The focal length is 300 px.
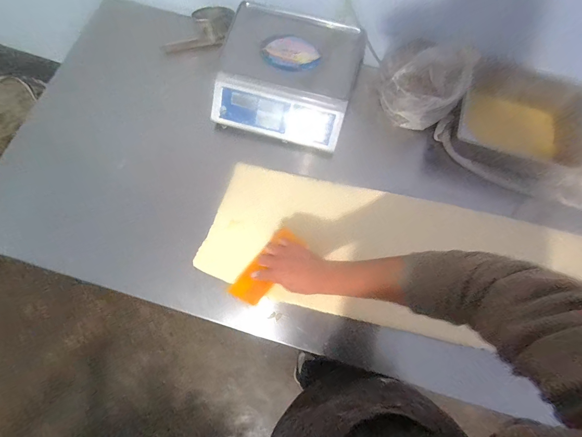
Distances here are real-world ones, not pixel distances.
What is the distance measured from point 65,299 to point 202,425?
0.89 metres

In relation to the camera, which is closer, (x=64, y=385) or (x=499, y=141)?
(x=499, y=141)

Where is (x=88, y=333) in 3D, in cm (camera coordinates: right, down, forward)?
(-97.0, 54.9, 143.9)

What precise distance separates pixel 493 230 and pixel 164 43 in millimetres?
1032

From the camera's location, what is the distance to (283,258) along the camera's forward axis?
0.59m

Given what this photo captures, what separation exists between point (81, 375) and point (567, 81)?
6.793ft

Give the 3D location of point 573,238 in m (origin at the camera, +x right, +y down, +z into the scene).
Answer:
(0.715, 0.051, 0.751)

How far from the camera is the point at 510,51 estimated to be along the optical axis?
80.1cm

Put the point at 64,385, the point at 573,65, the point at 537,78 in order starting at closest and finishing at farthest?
the point at 573,65
the point at 537,78
the point at 64,385

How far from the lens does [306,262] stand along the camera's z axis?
22.36 inches

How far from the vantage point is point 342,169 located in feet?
3.10

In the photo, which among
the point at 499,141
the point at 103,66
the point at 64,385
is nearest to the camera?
the point at 103,66

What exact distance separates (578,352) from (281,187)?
1.967 feet

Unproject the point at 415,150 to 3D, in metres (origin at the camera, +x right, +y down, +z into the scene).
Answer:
(0.348, -0.190, 0.835)

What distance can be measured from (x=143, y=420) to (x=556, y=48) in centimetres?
194.0

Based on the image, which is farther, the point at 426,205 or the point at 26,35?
the point at 26,35

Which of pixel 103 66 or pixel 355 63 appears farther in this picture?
pixel 103 66

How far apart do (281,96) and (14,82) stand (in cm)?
194.2

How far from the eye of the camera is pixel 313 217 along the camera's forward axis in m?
0.74

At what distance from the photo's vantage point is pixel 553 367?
28.1 centimetres

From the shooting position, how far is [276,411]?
1335 mm

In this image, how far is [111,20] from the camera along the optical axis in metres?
0.84

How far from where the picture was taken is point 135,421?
1.37 meters
